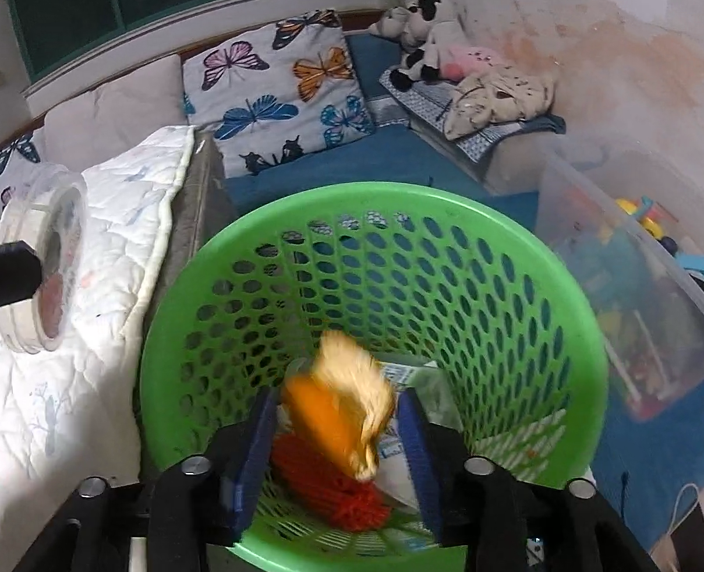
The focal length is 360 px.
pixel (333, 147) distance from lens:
109.7 cm.
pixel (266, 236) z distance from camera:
26.0 cm.
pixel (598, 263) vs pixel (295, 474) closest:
Pixel (295, 474).
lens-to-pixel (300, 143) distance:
105.7 cm.
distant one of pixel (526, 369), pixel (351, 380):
Pixel (526, 369).
